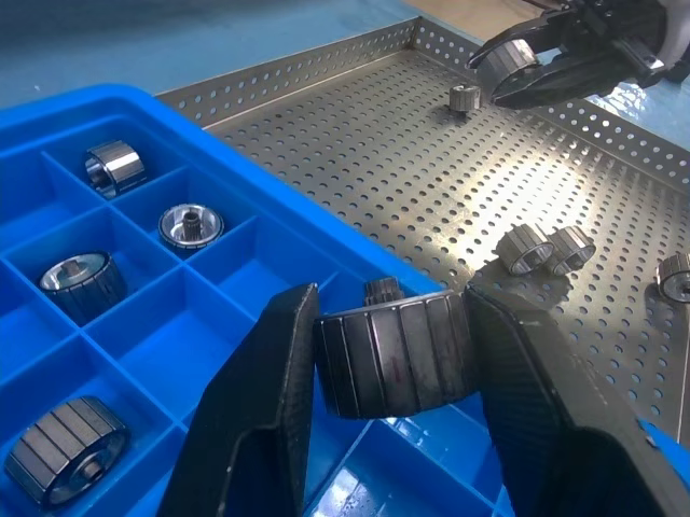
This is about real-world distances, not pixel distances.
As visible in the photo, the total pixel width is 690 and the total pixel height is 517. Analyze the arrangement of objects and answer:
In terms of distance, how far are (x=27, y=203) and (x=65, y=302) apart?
0.246 ft

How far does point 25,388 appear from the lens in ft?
0.51

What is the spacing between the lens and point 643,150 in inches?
17.96

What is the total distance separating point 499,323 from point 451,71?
20.70 inches

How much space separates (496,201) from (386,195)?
0.10 m

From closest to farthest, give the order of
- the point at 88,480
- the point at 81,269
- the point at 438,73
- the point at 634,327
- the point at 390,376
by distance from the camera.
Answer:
1. the point at 390,376
2. the point at 88,480
3. the point at 81,269
4. the point at 634,327
5. the point at 438,73

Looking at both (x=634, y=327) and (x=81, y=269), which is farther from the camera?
(x=634, y=327)

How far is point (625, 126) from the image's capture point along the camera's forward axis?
18.21 inches

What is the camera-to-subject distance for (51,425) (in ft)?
0.48

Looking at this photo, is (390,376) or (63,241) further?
(63,241)

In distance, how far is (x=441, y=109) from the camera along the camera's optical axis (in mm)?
453

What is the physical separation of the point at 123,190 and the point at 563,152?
0.43 meters

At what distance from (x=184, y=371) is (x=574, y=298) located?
0.26 m

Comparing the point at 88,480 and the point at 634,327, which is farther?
the point at 634,327

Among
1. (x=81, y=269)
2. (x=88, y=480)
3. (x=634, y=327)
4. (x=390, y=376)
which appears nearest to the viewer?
(x=390, y=376)

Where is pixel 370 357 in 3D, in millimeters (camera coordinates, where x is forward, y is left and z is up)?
(90, -6, -21)

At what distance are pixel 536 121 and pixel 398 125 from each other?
19.3cm

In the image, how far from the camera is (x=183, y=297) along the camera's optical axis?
20.3 cm

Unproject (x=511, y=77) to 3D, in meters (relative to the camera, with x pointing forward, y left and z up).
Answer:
(0.245, -0.100, 0.108)

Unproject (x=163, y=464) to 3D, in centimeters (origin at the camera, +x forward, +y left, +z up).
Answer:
(15.4, 6.6, -7.6)

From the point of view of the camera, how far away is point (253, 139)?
341 mm

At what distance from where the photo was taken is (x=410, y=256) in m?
0.29

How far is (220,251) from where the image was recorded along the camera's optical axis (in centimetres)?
21.2
